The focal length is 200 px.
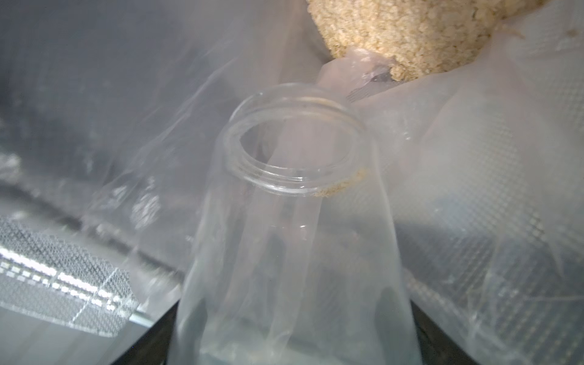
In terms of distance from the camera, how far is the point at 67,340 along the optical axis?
1.120 feet

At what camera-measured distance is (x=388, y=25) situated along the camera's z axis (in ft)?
0.640

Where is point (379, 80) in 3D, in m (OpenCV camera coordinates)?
(0.103, -0.112, 0.241)

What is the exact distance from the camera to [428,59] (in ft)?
0.655

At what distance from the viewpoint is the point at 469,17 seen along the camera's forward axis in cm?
15.7

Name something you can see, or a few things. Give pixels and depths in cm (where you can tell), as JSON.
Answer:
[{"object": "oatmeal", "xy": [410, 35], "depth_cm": 19.4}, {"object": "jar", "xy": [293, 220]}]

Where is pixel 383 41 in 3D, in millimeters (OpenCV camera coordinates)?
(94, -136, 210)

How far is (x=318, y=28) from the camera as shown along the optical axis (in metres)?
0.233

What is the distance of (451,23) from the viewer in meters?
0.167

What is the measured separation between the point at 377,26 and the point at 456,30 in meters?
0.066

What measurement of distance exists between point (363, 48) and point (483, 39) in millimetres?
103

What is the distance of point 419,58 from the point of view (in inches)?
8.05

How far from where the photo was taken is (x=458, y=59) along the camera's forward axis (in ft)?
0.603
